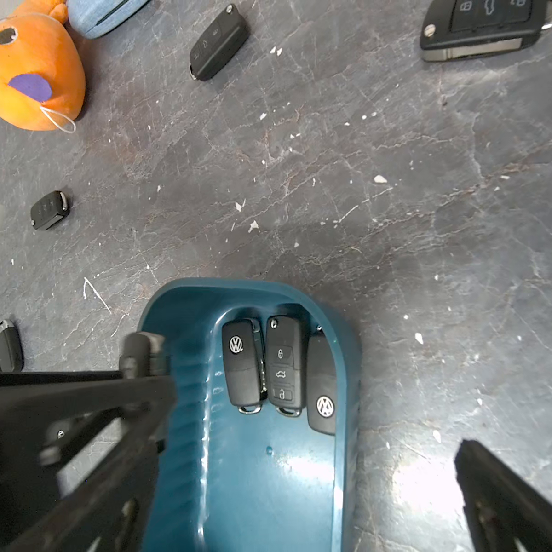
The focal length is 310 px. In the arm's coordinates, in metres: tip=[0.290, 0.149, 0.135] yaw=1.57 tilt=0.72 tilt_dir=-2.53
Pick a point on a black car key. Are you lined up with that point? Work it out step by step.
Black car key: at (227, 31)
Where the gripper would land if lowered straight down: (397, 378)
Gap right in the image ≈ -0.133 m
Gap up in the image ≈ 0.267 m
Image right, in the arm's axes = (cos(yaw), sin(yaw)) = (cos(1.57), sin(1.57)) = (0.001, 1.000)
Image up, in the arm's axes = (-sin(yaw), cos(yaw)) = (-1.000, 0.001)
Move = gap right × image right + gap up × image up = -0.133 × (0.001, 1.000) + 0.267 × (-1.000, 0.001) = (-0.267, -0.133) m
Goal = tip + move = (0.290, 0.149) + (-0.267, -0.133) = (0.023, 0.016) m
Length of the move = √((-0.267)² + (-0.133)²) = 0.298 m
Lined up (within 0.02 m)? 0.298 ≥ 0.02, so no
